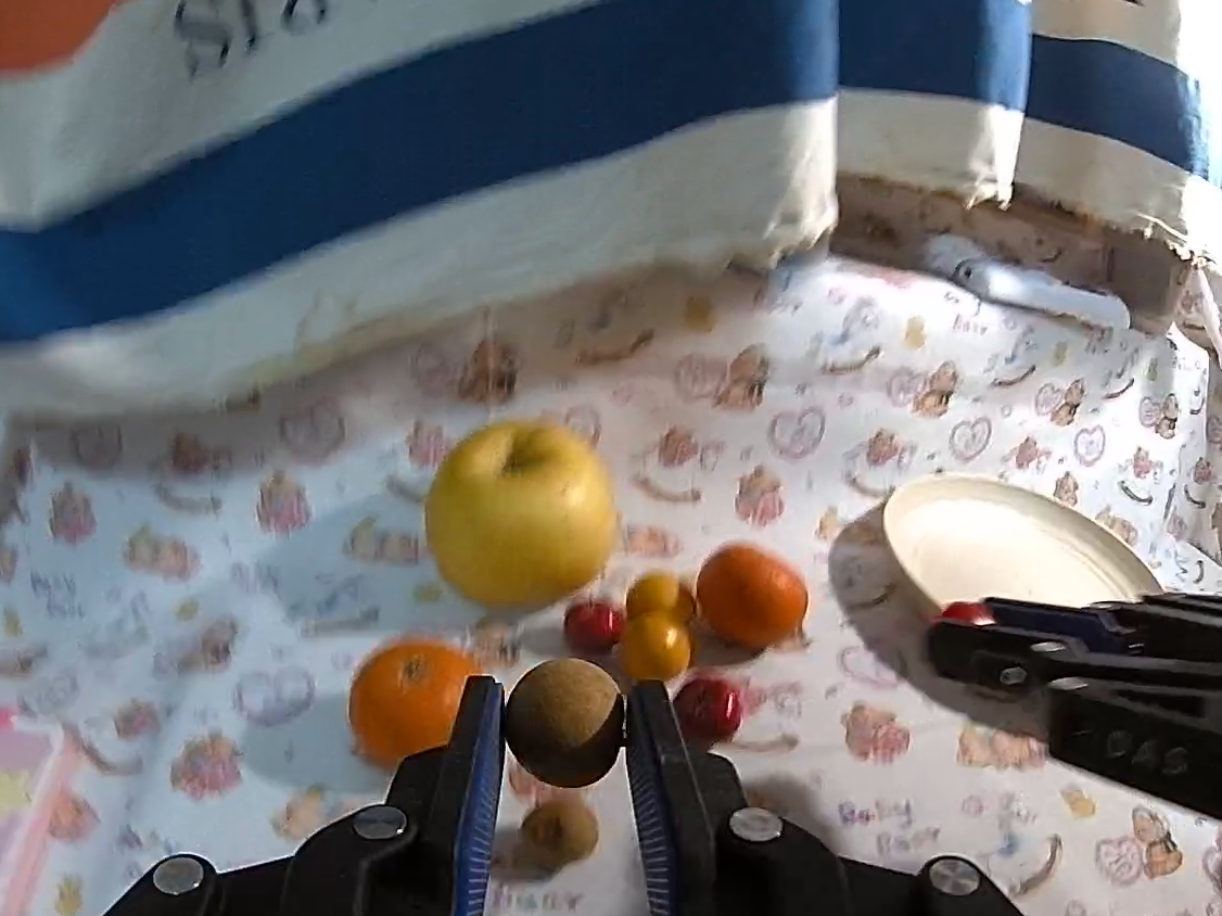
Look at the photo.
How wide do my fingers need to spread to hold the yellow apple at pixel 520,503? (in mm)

81

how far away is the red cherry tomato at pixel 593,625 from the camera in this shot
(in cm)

27.5

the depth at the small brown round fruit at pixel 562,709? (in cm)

11.1

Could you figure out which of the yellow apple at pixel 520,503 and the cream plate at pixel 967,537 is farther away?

cream plate

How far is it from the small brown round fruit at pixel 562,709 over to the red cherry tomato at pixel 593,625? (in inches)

6.5

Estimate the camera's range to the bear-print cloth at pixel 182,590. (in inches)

12.5

